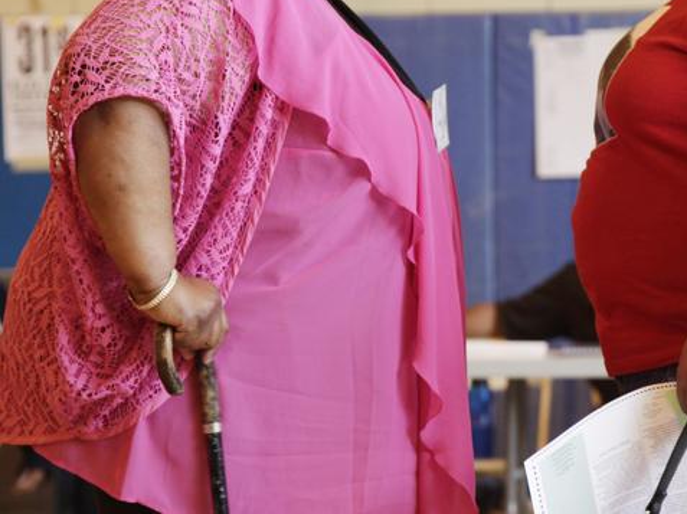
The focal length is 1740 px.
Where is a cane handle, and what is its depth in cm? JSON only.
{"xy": [167, 360], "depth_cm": 233.6}
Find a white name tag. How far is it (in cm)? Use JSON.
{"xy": [439, 117], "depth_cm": 281.8}
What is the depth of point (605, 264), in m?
2.513
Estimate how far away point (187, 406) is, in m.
2.436
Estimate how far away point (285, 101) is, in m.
2.411
